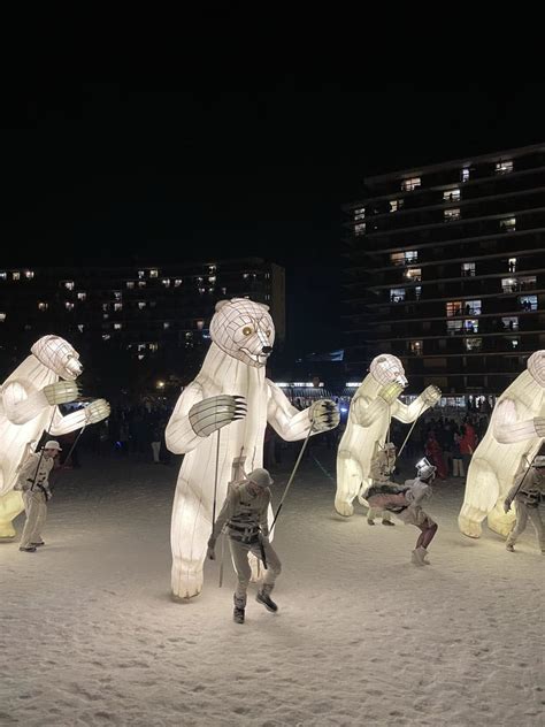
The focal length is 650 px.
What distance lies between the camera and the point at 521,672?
4.75m

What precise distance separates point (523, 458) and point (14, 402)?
6529 millimetres

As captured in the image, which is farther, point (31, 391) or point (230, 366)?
point (31, 391)

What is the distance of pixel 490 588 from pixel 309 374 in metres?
57.0

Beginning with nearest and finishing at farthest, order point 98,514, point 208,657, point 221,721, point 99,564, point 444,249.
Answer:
point 221,721 < point 208,657 < point 99,564 < point 98,514 < point 444,249

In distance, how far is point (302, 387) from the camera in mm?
49562

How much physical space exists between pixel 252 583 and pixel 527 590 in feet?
9.26

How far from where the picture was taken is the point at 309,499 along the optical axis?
12117 millimetres

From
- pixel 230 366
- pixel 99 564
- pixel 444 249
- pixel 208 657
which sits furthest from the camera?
pixel 444 249

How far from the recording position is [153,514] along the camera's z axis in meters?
10.5

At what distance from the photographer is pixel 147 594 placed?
258 inches

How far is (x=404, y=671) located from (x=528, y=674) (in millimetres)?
889

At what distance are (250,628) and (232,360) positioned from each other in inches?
96.8

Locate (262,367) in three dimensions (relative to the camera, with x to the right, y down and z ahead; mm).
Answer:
(-98, 40, 6492)

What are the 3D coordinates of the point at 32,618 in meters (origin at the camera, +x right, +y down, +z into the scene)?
(-2.16, 2.29, 5.86)

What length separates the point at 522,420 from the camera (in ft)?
27.4

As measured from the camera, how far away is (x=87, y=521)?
10.1 m

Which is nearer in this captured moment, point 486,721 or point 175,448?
point 486,721

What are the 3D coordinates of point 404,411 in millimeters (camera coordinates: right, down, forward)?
(2173, 788, 10734)

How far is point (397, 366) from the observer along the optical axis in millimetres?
10219

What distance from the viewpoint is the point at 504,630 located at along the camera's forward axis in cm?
557

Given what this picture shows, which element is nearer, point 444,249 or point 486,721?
point 486,721

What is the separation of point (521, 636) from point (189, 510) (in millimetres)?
3092
